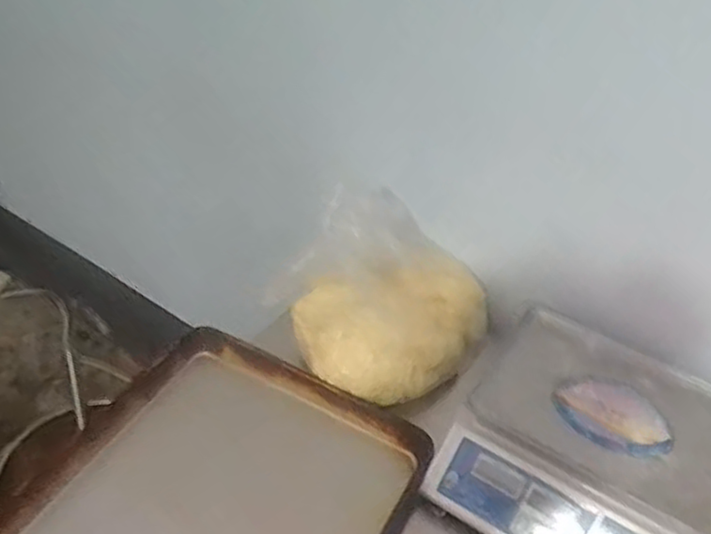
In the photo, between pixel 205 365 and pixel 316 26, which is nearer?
pixel 316 26

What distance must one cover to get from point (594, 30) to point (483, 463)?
0.517m

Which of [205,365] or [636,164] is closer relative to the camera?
[636,164]

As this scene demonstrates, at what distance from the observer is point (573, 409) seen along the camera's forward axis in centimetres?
91.6

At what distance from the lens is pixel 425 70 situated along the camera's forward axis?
0.744 meters

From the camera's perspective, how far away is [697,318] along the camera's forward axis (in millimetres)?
939

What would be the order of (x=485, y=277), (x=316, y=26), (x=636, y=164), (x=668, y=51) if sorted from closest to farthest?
(x=316, y=26), (x=668, y=51), (x=636, y=164), (x=485, y=277)

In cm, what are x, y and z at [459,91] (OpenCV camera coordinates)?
(11.2, -18.8, 78.7)

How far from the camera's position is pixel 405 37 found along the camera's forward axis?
69.2 centimetres

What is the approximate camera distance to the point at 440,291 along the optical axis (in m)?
0.966

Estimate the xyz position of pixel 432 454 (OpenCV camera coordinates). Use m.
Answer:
(0.100, 0.242, 0.950)

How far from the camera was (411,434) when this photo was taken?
1.000 metres

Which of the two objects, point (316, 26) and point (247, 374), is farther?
point (247, 374)

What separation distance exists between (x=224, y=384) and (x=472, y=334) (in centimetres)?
35.4

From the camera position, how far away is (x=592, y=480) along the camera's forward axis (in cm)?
87.1

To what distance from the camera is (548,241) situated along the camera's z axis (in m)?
0.956

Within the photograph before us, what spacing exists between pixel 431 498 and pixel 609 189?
0.441 metres

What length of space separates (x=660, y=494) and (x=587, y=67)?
1.623 feet

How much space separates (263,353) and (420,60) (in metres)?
0.501

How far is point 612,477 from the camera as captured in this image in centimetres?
86.8

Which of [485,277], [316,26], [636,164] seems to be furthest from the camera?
[485,277]

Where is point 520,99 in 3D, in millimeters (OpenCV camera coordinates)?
(181, -184, 807)

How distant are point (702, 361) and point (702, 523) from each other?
20.7 cm
